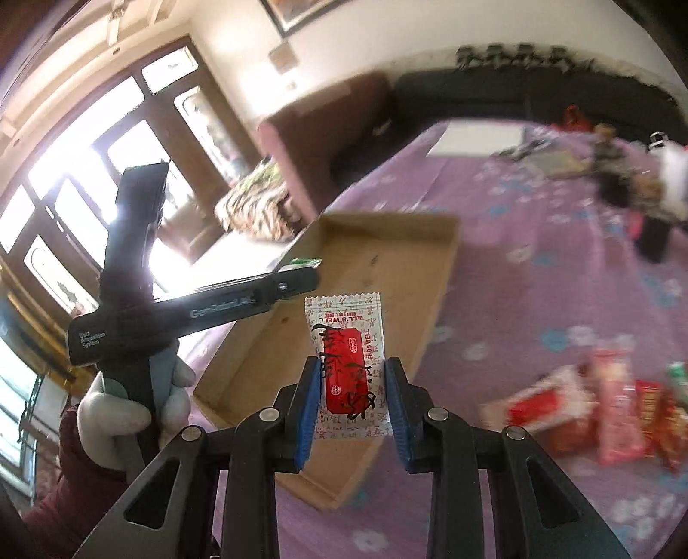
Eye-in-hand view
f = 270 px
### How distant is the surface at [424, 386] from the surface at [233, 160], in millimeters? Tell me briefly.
distance from the surface at [233, 160] to the surface at [424, 386] is roughly 3359 millimeters

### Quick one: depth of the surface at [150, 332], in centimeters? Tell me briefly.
From the viewpoint of this photo, the surface at [150, 332] is 9.5 centimeters away.

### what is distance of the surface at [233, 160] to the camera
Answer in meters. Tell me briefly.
The camera sees the surface at [233, 160] at a depth of 2.684 meters.

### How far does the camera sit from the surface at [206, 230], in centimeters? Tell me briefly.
The distance between the lens and the surface at [206, 230] is 263.7 centimeters.

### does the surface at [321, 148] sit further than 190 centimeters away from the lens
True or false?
false

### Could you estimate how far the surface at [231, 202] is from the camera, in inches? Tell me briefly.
From the viewpoint of this photo, the surface at [231, 202] is 83.6 inches away.

